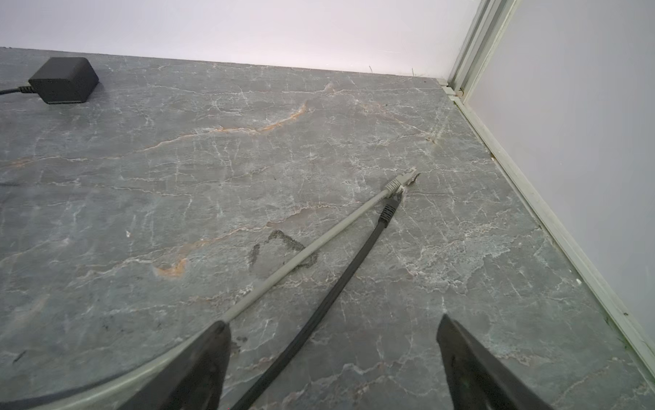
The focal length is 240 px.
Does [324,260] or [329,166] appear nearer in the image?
[324,260]

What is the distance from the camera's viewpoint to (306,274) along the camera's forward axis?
0.179 meters

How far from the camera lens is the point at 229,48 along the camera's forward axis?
1.210 ft

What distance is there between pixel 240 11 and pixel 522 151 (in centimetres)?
43.5

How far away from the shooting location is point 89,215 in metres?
0.193

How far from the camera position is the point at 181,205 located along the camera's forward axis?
205 millimetres

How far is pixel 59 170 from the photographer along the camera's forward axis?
21.6 cm

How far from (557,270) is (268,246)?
23.5cm

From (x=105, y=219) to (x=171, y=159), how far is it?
0.228 ft

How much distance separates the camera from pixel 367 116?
1.002ft

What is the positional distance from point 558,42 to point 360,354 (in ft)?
1.269

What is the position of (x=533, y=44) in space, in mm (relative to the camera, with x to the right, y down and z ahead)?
(269, -195, 302)

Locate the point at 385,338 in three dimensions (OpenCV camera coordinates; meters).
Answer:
(0.037, 0.079, 0.158)

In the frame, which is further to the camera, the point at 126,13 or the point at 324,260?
the point at 126,13

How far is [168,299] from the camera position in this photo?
0.531ft

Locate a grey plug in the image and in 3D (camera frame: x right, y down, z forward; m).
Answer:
[401, 181], at (0.069, -0.021, 0.226)

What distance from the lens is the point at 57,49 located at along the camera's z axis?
34.7 centimetres

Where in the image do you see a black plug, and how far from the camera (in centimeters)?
(390, 209), 20.5 centimeters

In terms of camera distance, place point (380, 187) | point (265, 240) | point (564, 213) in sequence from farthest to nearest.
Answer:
point (564, 213) > point (380, 187) > point (265, 240)
